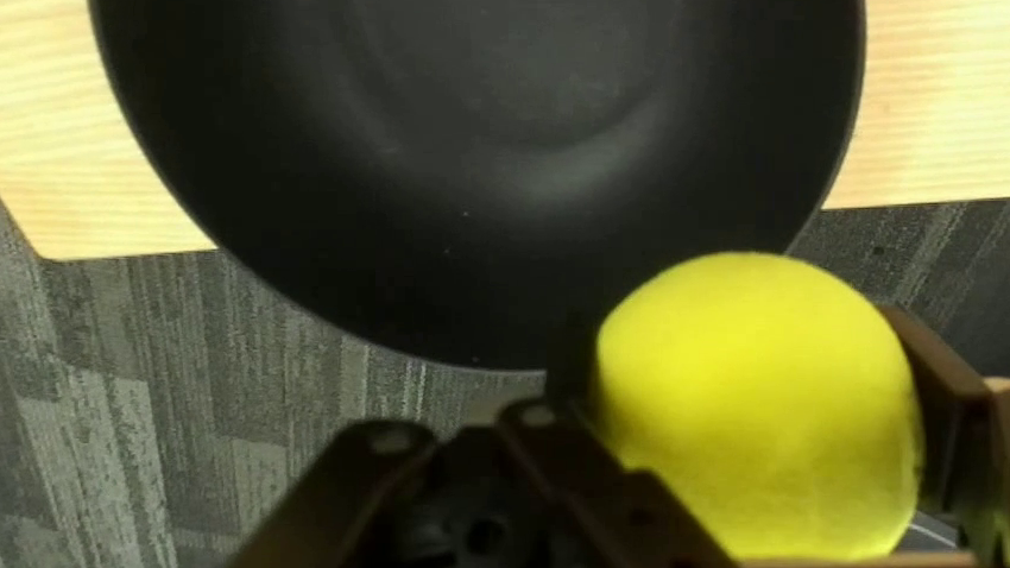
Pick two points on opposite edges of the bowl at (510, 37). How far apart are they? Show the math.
Real span ~ 16.9 cm
Opposite edges: (137, 138), (850, 138)
Apparent span = 850 - 137 = 713 px
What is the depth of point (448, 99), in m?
0.267
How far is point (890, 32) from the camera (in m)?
0.246
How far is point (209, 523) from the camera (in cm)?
179.5
